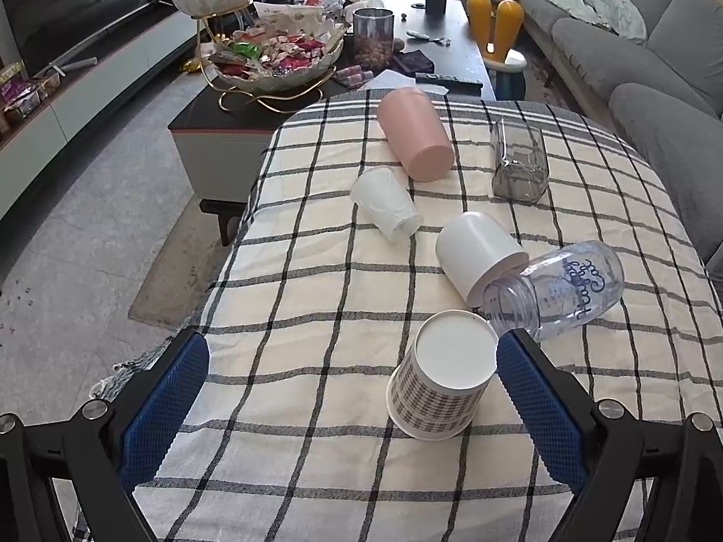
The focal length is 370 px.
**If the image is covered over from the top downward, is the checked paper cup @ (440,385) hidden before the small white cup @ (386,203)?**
No

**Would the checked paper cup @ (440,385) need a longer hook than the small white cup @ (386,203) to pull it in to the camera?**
No

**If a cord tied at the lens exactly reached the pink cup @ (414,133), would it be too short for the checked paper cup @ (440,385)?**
No

